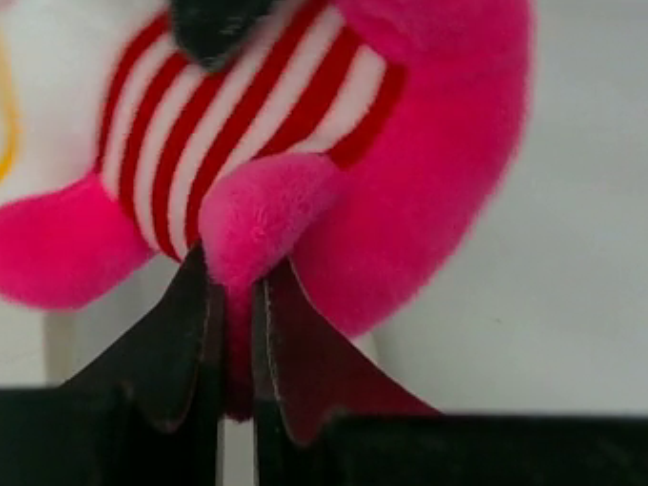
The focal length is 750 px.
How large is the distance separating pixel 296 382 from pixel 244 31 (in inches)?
3.38

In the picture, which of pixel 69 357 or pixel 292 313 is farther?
pixel 69 357

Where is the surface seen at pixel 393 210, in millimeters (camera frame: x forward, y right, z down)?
(157, 14, -7)

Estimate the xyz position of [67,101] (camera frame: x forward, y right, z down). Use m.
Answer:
(0.171, -0.062, -0.034)

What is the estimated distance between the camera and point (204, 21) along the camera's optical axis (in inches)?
5.64

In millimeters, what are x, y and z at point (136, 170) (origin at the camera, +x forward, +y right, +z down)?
(174, -45, -17)

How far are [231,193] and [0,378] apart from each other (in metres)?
0.20

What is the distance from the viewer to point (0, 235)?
170mm

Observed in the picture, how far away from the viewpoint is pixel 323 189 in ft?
0.48

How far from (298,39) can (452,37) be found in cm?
3.3

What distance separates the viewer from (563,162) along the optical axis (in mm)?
543

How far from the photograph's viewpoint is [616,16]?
0.54 m

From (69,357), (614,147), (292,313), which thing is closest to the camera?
(292,313)

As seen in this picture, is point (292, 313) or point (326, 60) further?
point (326, 60)

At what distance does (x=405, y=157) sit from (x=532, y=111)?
1.421 ft

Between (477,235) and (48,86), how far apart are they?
43.4 cm

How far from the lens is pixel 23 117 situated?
0.17m

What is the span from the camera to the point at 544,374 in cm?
53.1

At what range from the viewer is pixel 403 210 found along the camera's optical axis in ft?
0.52

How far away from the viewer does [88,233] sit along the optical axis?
0.18 meters

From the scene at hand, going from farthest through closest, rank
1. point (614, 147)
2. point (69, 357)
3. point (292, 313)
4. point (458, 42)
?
point (614, 147)
point (69, 357)
point (458, 42)
point (292, 313)

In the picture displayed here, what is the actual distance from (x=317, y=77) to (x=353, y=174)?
0.02 meters

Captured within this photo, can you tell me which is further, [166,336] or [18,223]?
[18,223]
